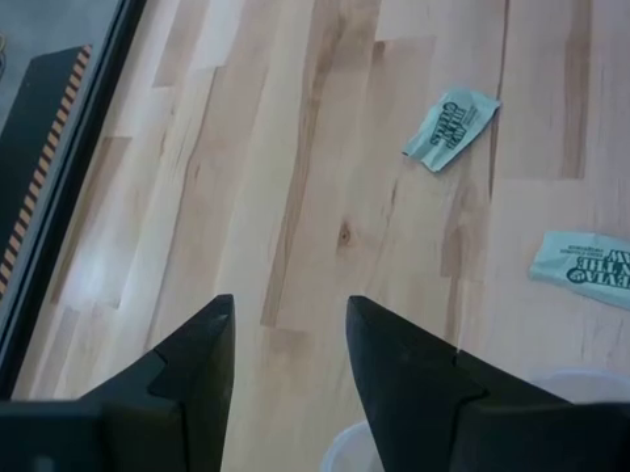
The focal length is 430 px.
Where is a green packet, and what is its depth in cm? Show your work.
Location: (461, 116)
Edge pixels: (425, 166), (475, 92)
Size in the image = sqrt((475 - 425)**2 + (166 - 92)**2) = 89 px
True size ~ 5.8 cm
Depth = focal length * true size / size in the image = 430 * 5.8 / 89 = 28.0 cm
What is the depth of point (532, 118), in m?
0.249
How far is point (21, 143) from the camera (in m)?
2.166
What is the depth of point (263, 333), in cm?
28.6
